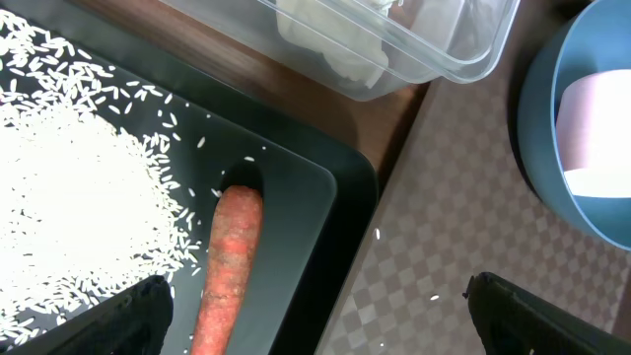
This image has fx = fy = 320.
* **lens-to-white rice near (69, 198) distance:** 17.0 cm.
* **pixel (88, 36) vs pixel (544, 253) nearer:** Pixel (88, 36).
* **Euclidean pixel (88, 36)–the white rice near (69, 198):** 8.6 cm.
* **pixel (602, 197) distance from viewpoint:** 29.1 cm.
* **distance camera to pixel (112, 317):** 7.5 cm.
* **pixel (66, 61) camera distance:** 17.0 cm.
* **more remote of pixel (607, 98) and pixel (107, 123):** Pixel (607, 98).
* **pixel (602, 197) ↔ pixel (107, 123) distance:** 39.8 cm.
